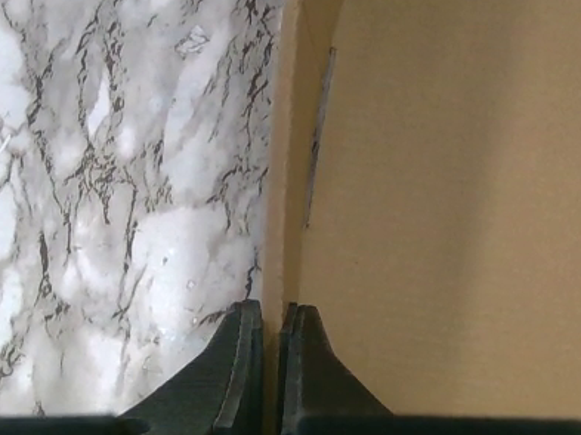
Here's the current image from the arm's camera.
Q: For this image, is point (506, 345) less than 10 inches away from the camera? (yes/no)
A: yes
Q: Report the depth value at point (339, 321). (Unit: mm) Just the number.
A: 188
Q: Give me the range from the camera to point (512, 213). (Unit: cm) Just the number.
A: 19.2
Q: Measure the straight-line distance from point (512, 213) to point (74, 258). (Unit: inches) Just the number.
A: 5.7
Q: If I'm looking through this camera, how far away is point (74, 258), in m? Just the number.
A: 0.191
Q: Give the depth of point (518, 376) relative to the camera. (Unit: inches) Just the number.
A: 7.4
